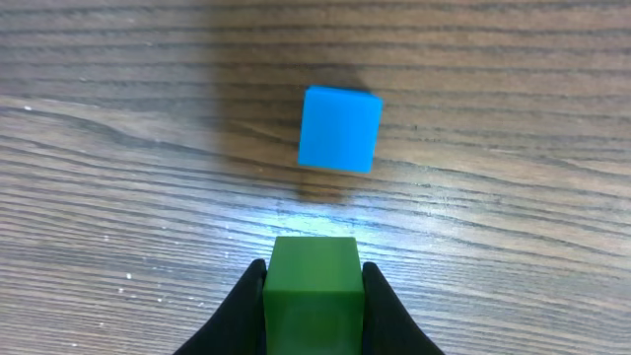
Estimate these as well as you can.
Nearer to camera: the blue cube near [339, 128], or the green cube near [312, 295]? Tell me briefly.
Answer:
The green cube is nearer.
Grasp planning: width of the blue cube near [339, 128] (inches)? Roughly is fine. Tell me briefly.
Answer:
Something like 1 in.
